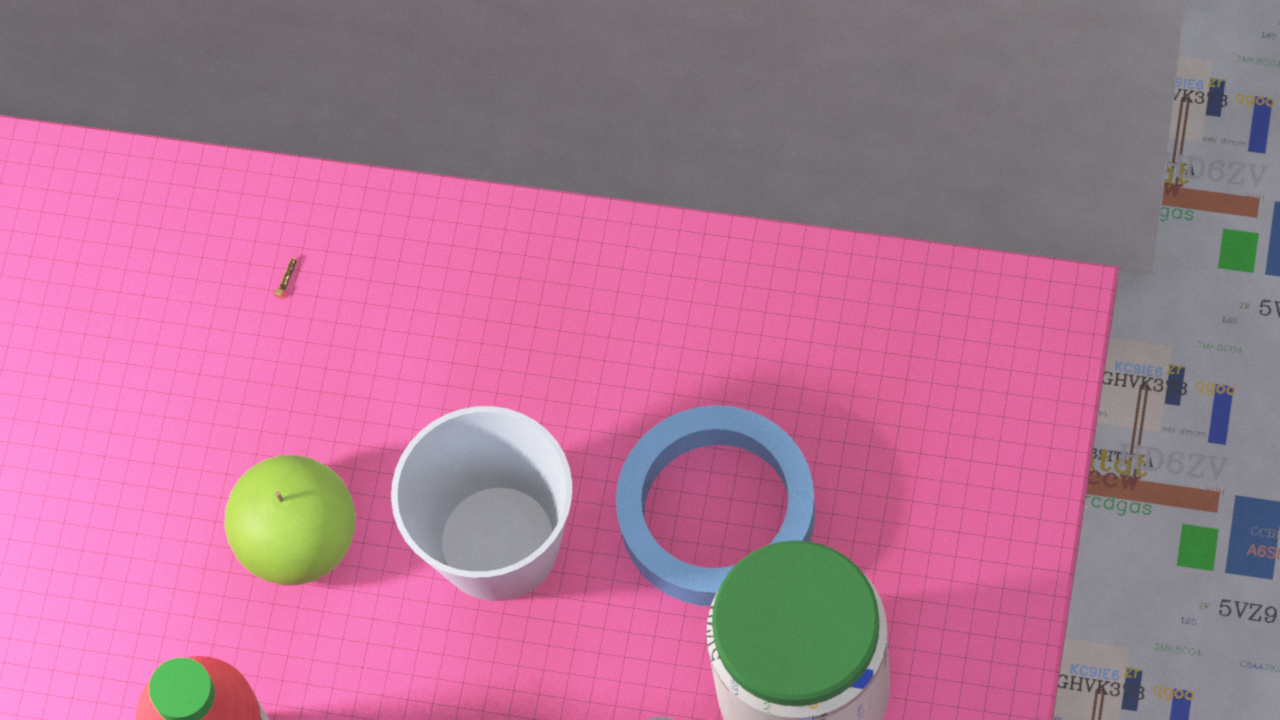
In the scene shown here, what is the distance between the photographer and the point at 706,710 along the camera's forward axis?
2050 millimetres

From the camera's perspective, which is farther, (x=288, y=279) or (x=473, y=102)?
(x=473, y=102)

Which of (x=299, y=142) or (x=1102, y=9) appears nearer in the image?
(x=1102, y=9)

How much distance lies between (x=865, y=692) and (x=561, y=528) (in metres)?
0.176

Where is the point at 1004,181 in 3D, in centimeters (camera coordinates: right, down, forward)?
(25.7, -12.6, 283.3)

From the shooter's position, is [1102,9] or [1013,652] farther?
[1102,9]

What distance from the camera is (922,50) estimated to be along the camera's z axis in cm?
266.0

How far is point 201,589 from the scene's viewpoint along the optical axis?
209.4 centimetres

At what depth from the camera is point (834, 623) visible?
6.353 feet

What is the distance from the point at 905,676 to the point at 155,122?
1135 millimetres

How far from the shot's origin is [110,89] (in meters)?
2.966

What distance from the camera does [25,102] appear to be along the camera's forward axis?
9.903 feet

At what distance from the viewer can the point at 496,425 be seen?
2.043 meters

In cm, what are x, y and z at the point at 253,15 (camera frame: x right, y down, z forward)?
(-26.9, -24.0, 279.9)

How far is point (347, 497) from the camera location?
2063mm

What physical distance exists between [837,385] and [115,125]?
3.489 feet

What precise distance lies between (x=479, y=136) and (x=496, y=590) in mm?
925
